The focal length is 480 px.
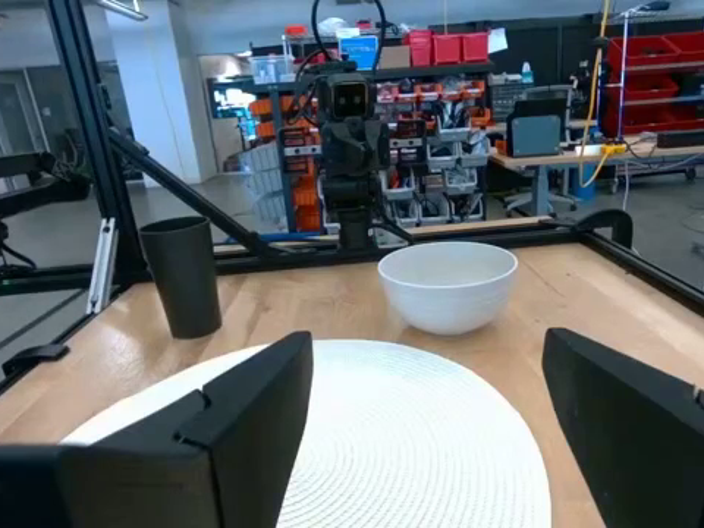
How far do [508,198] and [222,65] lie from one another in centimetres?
318.4

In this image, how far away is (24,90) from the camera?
461.0cm

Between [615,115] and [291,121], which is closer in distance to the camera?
[291,121]

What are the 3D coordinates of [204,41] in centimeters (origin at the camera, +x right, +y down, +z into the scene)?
(-146.8, -222.5, 482.6)

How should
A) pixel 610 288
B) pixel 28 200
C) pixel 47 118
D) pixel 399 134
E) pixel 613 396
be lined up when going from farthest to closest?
1. pixel 47 118
2. pixel 399 134
3. pixel 28 200
4. pixel 610 288
5. pixel 613 396

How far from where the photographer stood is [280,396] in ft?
0.273

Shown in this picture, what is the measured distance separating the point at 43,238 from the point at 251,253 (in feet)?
13.513

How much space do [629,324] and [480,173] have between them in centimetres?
191.0

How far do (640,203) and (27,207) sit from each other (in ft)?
14.250

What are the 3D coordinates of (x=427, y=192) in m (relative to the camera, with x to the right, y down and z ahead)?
(0.377, -0.352, 2.336)

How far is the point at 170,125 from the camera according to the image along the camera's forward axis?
16.461 ft

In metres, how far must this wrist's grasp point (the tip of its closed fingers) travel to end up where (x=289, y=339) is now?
0.031

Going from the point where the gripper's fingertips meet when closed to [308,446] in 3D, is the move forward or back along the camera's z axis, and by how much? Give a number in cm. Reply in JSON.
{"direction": "forward", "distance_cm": 24.7}

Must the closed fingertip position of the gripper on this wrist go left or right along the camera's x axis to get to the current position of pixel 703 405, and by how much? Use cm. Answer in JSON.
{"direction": "right", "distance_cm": 3.4}

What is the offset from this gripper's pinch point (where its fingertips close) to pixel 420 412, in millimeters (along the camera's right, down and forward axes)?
(38, 100, 269)

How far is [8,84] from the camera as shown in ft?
15.042

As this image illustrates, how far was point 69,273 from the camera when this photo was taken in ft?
2.628

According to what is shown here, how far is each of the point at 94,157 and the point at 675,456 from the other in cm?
78.7

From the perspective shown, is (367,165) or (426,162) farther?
(426,162)

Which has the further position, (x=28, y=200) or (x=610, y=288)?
(x=28, y=200)

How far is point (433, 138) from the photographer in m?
2.220

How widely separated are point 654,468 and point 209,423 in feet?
0.212

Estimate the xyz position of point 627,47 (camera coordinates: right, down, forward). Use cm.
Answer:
(237.0, -186.4, 392.9)

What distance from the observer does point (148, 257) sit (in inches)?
20.65

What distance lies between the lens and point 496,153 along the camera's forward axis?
7.639 ft

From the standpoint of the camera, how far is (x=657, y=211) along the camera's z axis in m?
3.622

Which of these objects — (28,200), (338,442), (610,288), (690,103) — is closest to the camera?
(338,442)
